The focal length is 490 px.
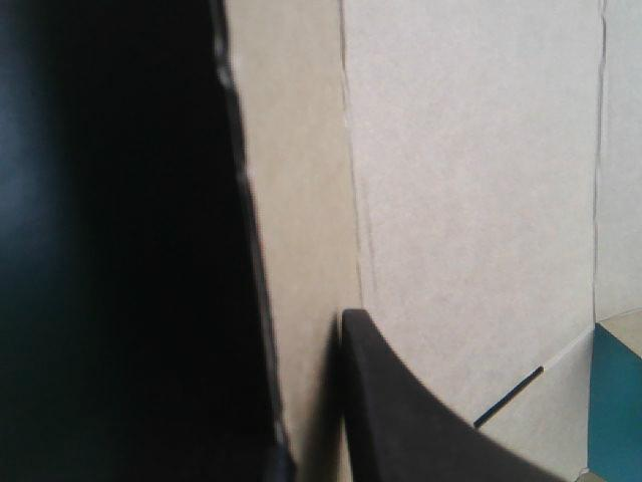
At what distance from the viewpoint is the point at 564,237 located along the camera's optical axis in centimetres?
25.9

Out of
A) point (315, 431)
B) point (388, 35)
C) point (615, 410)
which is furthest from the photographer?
point (615, 410)

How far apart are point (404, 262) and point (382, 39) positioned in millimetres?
77

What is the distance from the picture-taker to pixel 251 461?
0.204ft

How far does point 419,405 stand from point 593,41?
243 mm

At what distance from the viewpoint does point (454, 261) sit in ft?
0.656

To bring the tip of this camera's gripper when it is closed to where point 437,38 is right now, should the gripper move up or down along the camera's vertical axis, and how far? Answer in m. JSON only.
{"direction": "up", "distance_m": 0.094}

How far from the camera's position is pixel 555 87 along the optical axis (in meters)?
0.233

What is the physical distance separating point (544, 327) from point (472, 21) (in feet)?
0.519

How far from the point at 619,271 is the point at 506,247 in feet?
0.451

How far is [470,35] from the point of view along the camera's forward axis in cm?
18.8

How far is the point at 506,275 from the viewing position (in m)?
0.226

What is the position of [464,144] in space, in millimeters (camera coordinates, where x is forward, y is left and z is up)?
(194, -58, 28)

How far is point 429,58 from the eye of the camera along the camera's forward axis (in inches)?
6.88

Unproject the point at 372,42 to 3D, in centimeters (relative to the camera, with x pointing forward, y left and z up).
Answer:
(15.6, -1.8, 5.5)

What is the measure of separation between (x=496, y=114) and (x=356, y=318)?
0.132 m

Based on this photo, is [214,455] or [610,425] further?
[610,425]

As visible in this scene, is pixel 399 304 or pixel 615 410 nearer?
pixel 399 304

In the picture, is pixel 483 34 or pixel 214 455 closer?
pixel 214 455

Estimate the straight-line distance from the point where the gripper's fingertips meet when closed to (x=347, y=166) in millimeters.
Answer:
54

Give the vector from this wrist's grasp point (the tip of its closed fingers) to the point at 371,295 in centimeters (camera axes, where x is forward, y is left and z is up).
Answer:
(5.0, -1.7, 0.4)

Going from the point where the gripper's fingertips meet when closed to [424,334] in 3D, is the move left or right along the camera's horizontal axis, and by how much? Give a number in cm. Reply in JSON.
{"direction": "right", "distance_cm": 4.0}

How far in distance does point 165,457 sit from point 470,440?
0.040m

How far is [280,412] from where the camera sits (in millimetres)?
76

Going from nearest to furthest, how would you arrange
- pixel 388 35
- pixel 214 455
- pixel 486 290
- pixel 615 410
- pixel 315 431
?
pixel 214 455 → pixel 315 431 → pixel 388 35 → pixel 486 290 → pixel 615 410

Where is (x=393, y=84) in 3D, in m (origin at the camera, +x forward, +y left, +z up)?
(0.165, -0.025, 0.044)

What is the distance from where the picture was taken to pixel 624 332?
11.74 inches
